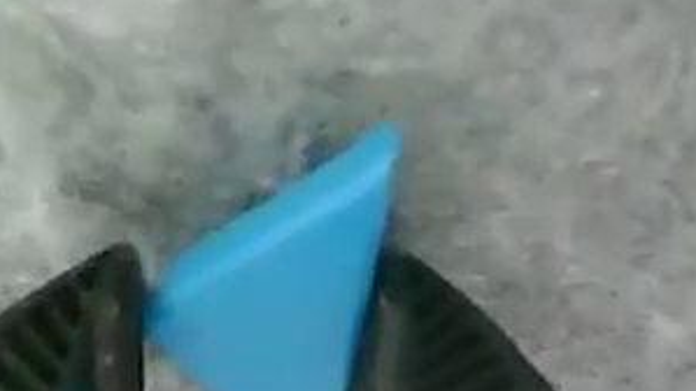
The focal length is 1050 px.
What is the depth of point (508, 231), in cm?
11.8
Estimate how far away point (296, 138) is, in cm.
11.3
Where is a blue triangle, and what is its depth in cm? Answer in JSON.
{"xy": [275, 310], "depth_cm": 11.2}
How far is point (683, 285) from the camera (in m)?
0.120
